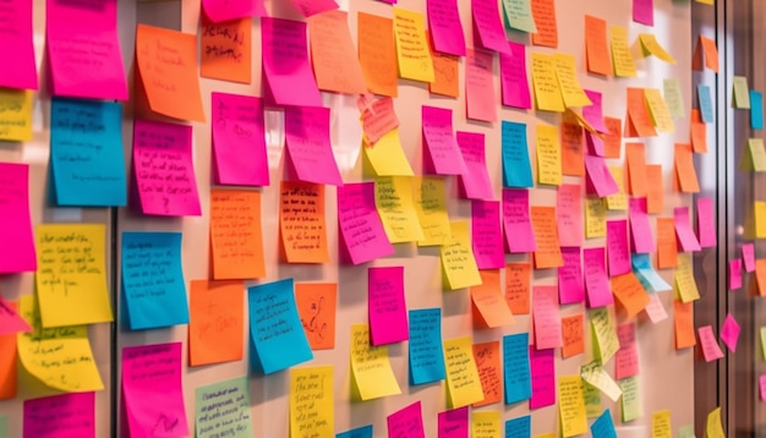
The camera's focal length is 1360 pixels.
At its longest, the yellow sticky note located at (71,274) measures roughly 7.4 cm.
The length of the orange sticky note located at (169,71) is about 7.7 cm.
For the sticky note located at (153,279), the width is 7.4 cm.
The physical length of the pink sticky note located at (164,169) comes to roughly 7.5 cm.
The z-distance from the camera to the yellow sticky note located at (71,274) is 100.2 cm.
